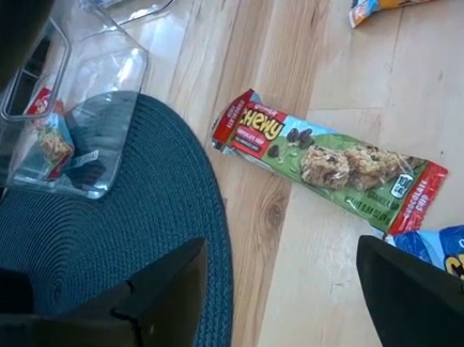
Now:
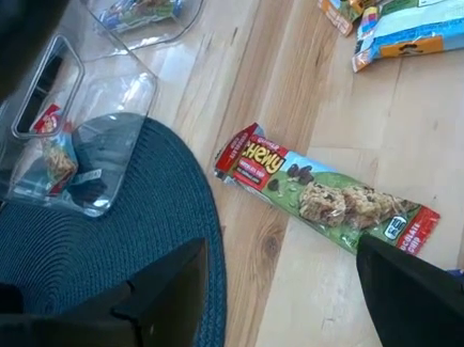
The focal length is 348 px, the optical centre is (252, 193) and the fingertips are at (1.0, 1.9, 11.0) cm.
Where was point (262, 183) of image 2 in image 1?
[262, 150]
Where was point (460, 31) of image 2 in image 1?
out of view
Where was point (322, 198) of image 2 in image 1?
[324, 161]
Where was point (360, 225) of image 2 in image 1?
[365, 186]
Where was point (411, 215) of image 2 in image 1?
[417, 172]
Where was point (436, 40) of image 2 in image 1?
out of view
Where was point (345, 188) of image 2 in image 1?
[348, 149]
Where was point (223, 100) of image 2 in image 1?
[217, 69]
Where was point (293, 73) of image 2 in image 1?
[288, 34]
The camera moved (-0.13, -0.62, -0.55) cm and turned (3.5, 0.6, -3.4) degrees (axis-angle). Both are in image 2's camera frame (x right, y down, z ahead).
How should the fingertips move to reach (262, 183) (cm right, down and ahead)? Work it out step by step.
Same point in image 1: (262, 150)
Lens distortion: small
With the camera's turn undone = (262, 150) rotated by (-3.5, -0.6, 3.4) degrees = (260, 172)
Shift in y = 172 − 183 = -11 px
Pixels from centre = 172 − 193 = -21 px
Depth = (focal length × move down − pixels from centre × move ahead) ÷ shift = (348 × (-0.62) − (-21) × (-0.55)) ÷ (-11) = (-215.76 − 11.55) ÷ (-11) = -227.31 ÷ (-11) = 20.7 cm
Right of the camera = (x − centre x) × depth ÷ focal length = (262 − 252) × 20.7 ÷ 348 = 0.6 cm
Down from the camera = (y − centre y) × depth ÷ focal length = (183 − 193) × 20.7 ÷ 348 = -0.6 cm
From the fingertips = (right, down, depth) − fingertips = (0.6, -0.6, 20.7) − (1.0, 1.9, 11.0) = (-0.4, -2.5, 9.7) cm
Would the fingertips close on that exact spot? no
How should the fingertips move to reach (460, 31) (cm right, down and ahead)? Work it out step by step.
Same point in image 1: out of view, so can't triangulate
Depth by eye ≈ 16.9 cm
Right of the camera ≈ 10.2 cm
Down from the camera ≈ -8.0 cm
From the fingertips = (right, down, depth) − fingertips = (10.2, -8.0, 16.9) − (1.0, 1.9, 11.0) = (9.2, -9.9, 5.9) cm
Would the fingertips close on that exact spot? no
